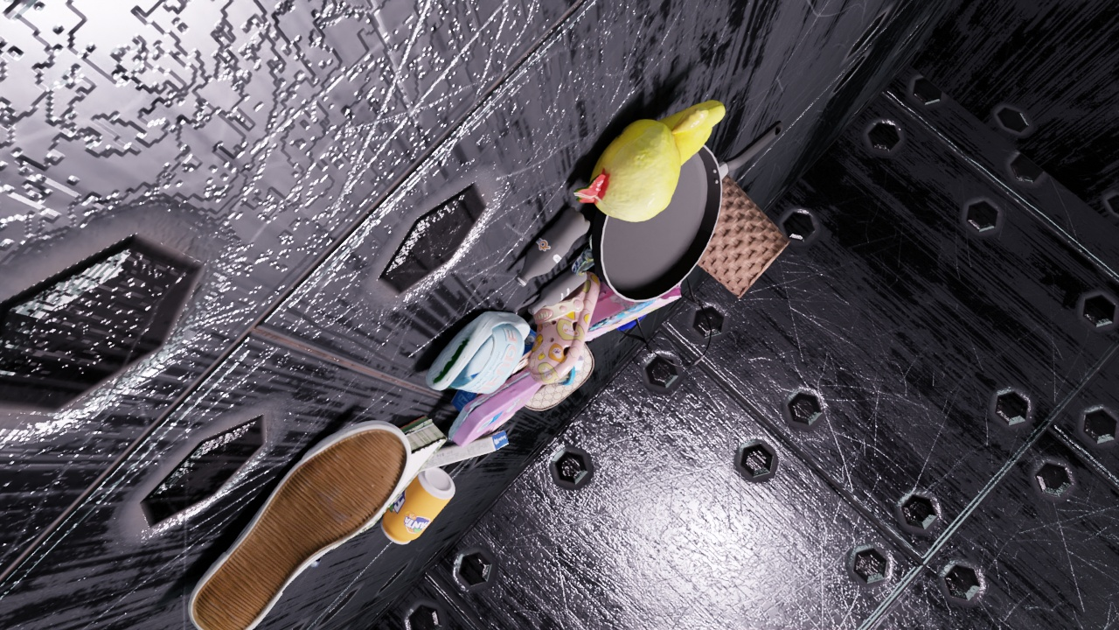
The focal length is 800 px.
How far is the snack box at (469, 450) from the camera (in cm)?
132.0
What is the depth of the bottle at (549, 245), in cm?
94.7
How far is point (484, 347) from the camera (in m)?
0.999
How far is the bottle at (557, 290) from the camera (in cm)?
116.2
